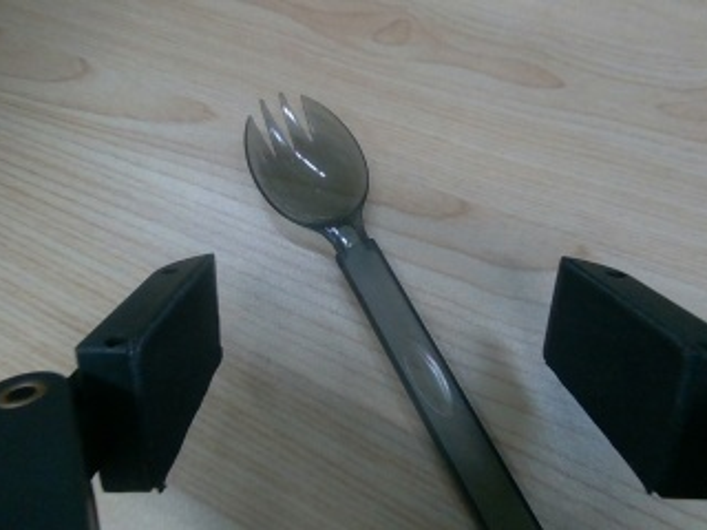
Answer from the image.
Give me the depth of the spork near (370, 290). ~11.9 centimeters
If you measured from the camera, would pixel (467, 405) or pixel (491, 23) be closer? Pixel (467, 405)
Of the two, pixel (396, 502) and pixel (308, 56), which one is farther back? Pixel (308, 56)
Any idea how far the spork near (370, 290) is from pixel (396, 502)? ~4.8 centimeters
Depth ordering question: pixel (292, 73) in front of pixel (14, 250) relative to the camera? No
What's the distance from my viewpoint to pixel (1, 144)? ~14.5 centimeters
